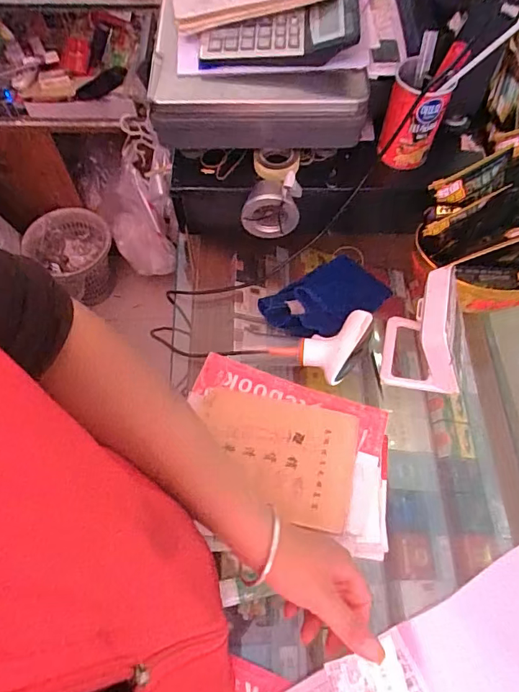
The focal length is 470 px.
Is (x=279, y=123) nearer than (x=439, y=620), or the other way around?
(x=439, y=620)

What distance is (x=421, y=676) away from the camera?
450 mm

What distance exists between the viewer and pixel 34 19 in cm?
120.3

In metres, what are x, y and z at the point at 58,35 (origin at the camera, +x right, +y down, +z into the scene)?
(-0.538, -0.828, 1.259)

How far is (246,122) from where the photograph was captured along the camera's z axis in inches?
22.11

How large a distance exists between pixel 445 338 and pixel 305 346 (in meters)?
0.169

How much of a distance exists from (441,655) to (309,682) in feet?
0.427

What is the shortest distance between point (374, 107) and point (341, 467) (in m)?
0.465

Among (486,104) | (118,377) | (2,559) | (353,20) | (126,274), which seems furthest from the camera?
(126,274)

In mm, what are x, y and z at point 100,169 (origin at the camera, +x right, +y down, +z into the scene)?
(-533, -592, 1584)

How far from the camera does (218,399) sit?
54.1 centimetres

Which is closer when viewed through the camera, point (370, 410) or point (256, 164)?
point (370, 410)

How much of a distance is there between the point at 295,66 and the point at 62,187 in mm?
1132

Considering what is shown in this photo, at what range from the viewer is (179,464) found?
362 mm

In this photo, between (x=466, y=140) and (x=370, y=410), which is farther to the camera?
(x=466, y=140)

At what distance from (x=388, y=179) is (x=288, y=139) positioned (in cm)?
15.0

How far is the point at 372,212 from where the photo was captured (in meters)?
0.676

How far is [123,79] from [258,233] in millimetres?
962

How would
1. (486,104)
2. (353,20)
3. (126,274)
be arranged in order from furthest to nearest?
(126,274) > (486,104) > (353,20)

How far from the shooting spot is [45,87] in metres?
1.214

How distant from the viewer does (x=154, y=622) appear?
8.86 inches

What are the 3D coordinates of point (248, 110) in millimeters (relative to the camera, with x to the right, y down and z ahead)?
(-13, -274, 547)

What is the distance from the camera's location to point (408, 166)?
2.028 feet
